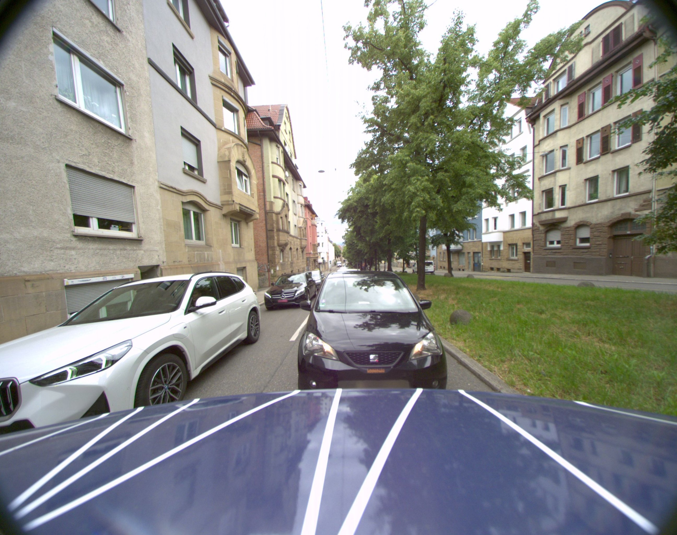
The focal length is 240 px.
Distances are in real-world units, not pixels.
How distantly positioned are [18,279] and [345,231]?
44059 millimetres

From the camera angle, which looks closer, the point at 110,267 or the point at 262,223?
the point at 110,267

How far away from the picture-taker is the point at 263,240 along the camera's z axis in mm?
22404

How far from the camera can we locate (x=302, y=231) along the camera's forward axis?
35299 mm

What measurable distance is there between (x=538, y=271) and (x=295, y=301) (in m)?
24.5

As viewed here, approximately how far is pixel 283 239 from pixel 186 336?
2117 centimetres

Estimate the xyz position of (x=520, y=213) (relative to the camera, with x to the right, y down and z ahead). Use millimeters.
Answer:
(18794, -5858, 24731)

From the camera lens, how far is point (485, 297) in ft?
29.1

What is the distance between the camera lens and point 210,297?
409 centimetres

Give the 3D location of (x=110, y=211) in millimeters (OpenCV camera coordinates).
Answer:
(-6657, -1690, 6890)

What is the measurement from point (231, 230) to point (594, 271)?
25783 millimetres

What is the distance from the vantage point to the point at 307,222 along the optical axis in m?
37.6

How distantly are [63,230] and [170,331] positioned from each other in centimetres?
544

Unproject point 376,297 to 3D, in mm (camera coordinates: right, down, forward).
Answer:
(632, 471, 4072)

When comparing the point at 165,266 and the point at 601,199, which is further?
the point at 601,199

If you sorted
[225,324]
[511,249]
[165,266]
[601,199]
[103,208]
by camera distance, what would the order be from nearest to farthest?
[225,324]
[103,208]
[165,266]
[601,199]
[511,249]

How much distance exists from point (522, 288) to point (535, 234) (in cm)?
1694

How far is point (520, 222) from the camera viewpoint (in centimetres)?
2477

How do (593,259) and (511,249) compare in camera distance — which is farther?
(511,249)

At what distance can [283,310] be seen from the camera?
391 inches

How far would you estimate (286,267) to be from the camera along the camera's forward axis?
85.8ft

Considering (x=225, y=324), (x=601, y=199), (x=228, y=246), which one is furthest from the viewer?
(x=601, y=199)

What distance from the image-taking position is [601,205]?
16.9m
